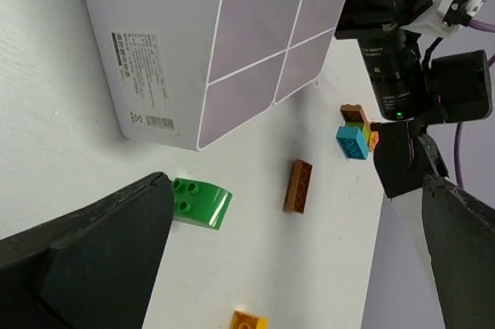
Nudging the green lego near (x=199, y=201) sideways with fingers on its right side in the camera's view: away from the gripper or toward the gripper? Answer in JSON.
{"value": "away from the gripper"}

If you stuck a marker halfway between the green lego near (x=199, y=201) and the brown lego near (x=295, y=198), which side of the marker would the brown lego near (x=295, y=198) be on, right or left? Answer in JSON.
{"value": "right"}

For a time-of-flight sensor at the lens, would the brown lego near (x=295, y=198) or the green lego near (x=199, y=201) return its echo later? Answer the brown lego near (x=295, y=198) or the green lego near (x=199, y=201). Answer in JSON.
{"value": "the brown lego"}

